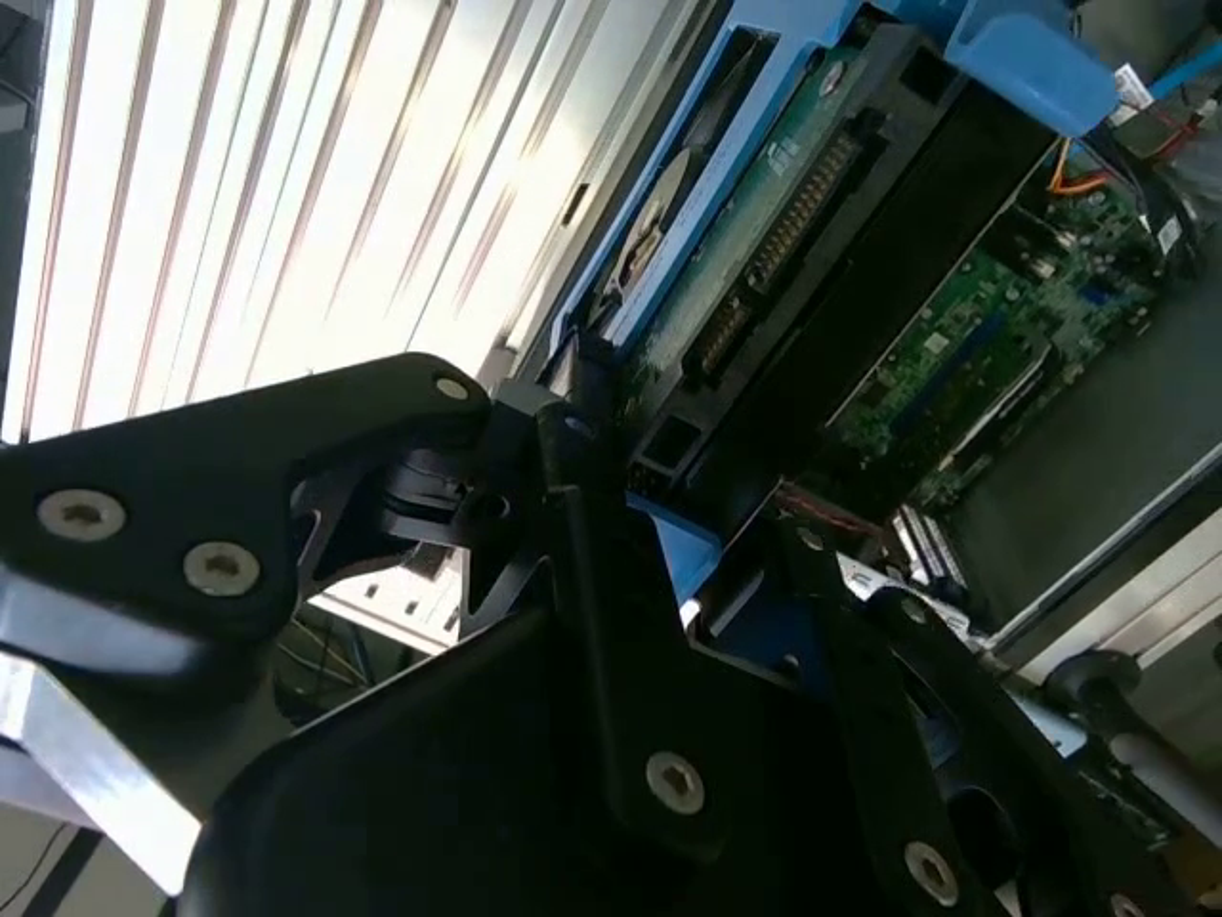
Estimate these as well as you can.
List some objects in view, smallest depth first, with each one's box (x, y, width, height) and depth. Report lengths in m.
green circuit board: [621, 48, 244, 374]; 0.112 m
green circuit board: [831, 189, 330, 321]; 0.490 m
ribbed aluminum panel: [2, 0, 697, 651]; 0.519 m
ribbed aluminum panel: [1020, 510, 202, 174]; 0.649 m

